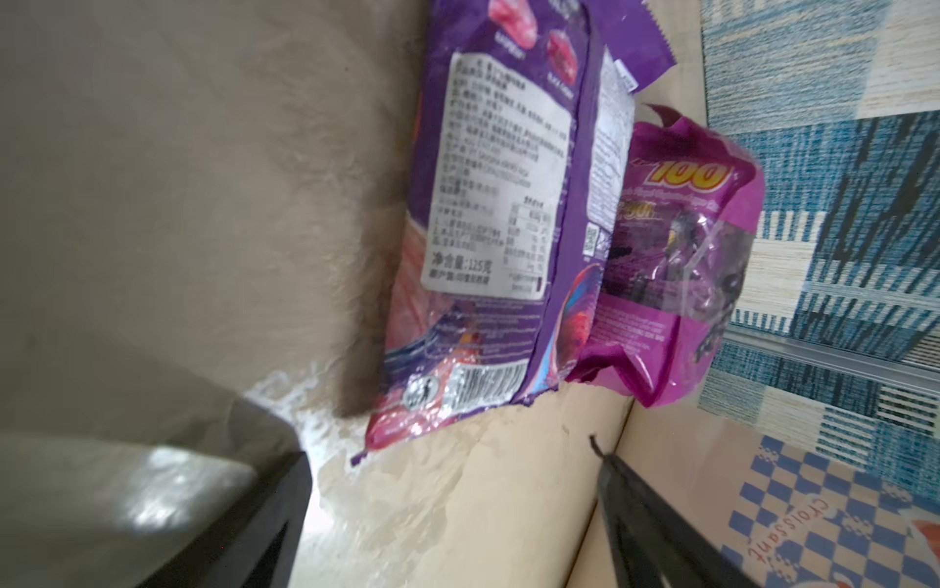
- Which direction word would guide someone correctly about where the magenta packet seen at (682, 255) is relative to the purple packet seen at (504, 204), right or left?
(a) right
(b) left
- a
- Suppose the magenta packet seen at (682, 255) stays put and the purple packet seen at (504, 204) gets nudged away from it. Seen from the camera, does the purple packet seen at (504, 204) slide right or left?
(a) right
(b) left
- b
